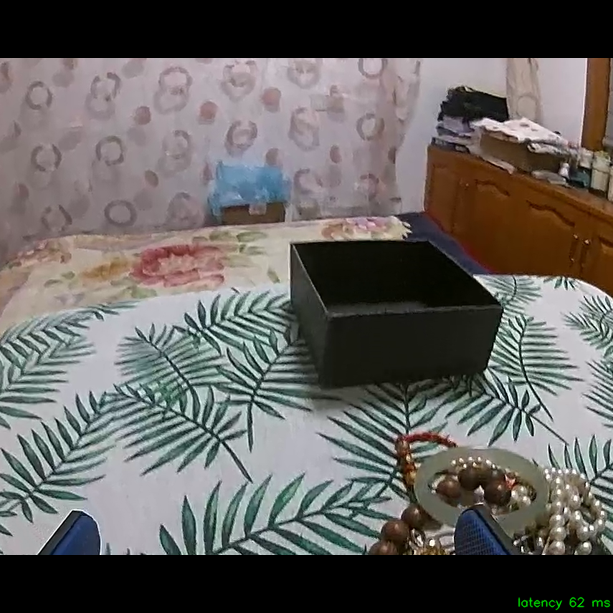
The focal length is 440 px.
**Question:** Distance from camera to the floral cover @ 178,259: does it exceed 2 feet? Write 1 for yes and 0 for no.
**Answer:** 1

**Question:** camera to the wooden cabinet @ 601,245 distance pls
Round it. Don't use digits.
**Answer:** Four feet

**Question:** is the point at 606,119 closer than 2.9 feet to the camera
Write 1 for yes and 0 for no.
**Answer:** 0

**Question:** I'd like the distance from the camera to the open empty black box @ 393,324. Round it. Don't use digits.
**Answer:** One foot

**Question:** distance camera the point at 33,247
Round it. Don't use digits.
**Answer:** Four feet

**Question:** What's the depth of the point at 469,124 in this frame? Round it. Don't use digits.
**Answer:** Six feet

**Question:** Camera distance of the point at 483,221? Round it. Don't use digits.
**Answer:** Six feet

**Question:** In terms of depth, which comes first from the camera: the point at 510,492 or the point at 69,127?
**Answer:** The point at 510,492

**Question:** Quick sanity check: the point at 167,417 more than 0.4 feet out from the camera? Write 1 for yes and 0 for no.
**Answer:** 1

